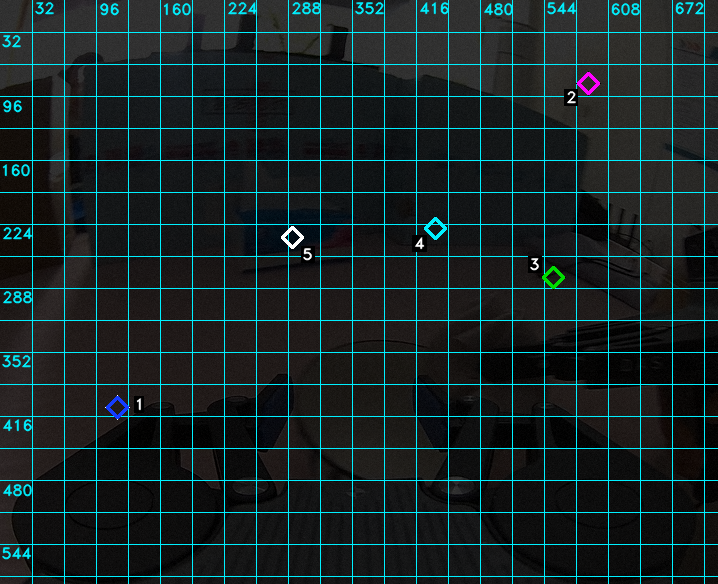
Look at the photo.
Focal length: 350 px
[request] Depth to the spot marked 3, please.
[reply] 53.1 cm.
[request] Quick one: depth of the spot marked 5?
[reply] 41.5 cm.
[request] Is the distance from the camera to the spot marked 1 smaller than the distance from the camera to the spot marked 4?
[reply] Yes.
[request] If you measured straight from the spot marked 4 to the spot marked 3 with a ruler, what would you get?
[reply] 22.2 cm.
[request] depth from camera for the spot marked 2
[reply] 160.9 cm.
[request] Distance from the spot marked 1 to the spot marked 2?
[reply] 263.4 cm.
